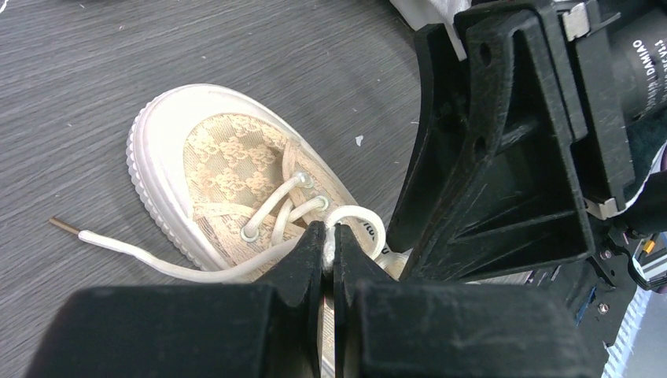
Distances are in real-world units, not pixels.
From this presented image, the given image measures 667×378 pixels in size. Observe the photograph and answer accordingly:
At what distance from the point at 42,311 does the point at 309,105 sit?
0.205 m

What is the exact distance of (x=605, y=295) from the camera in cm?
33.6

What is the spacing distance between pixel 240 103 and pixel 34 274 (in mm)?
136

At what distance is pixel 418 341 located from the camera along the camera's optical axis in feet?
0.100

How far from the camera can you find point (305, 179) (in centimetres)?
18.7

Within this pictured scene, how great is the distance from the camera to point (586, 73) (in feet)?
0.362

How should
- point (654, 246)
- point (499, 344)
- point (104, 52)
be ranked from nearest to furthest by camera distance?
point (499, 344)
point (104, 52)
point (654, 246)

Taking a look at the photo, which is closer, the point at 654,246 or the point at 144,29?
the point at 144,29

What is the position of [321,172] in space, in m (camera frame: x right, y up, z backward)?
(-0.007, 0.011, -0.202)

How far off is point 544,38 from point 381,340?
0.363 feet

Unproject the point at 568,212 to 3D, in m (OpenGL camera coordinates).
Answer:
(0.091, -0.008, -0.131)

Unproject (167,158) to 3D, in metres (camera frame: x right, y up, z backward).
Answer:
(-0.080, 0.016, -0.164)

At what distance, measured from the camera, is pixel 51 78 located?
19.9cm

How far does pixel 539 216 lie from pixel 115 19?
10.86 inches

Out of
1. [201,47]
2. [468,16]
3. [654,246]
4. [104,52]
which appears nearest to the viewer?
[468,16]

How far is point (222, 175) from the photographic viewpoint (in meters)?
0.186

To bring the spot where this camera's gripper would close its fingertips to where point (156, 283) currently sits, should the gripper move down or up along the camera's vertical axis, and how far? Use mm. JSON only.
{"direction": "down", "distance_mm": 34}

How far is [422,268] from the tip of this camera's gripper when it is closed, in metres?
0.045

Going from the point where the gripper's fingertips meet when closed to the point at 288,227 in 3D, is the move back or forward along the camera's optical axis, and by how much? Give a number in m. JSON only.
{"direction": "forward", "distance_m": 0.026}

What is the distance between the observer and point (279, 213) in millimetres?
177

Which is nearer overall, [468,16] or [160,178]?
[468,16]

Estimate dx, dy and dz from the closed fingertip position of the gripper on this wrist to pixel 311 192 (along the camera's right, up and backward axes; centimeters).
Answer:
(-1.0, 1.7, -4.1)

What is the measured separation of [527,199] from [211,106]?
0.157 metres

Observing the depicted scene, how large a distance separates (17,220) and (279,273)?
17.0 centimetres

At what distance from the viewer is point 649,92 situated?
126 millimetres

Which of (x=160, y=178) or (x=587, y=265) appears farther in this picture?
(x=587, y=265)

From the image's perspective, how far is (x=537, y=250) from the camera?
14.7 centimetres
